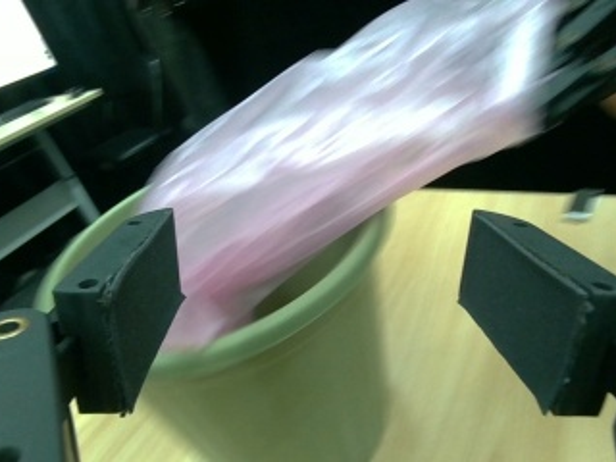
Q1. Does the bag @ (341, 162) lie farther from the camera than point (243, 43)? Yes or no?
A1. No

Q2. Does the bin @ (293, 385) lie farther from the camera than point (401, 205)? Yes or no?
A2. No

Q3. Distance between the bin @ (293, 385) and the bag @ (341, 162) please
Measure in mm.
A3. 117

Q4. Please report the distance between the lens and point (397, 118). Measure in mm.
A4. 217

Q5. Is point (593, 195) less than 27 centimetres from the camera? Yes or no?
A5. No

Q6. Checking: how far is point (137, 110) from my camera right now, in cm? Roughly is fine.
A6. 221

